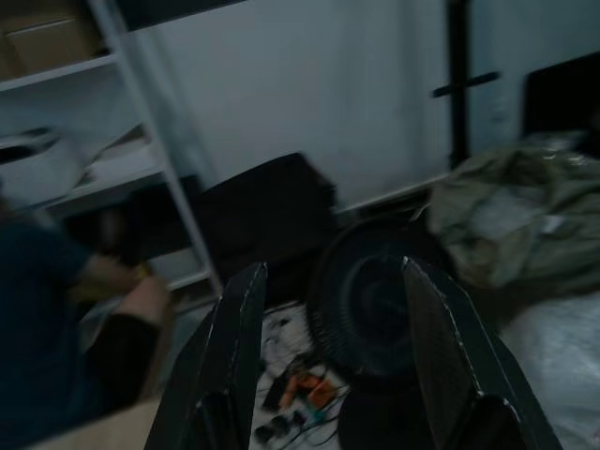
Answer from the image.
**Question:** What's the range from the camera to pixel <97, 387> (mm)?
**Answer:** 890

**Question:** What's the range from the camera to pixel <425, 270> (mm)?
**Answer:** 97

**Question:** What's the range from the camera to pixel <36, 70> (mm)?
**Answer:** 1076

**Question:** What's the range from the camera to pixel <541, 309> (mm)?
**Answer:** 883

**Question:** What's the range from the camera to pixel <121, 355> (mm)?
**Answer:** 940

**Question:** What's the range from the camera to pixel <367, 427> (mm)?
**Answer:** 942

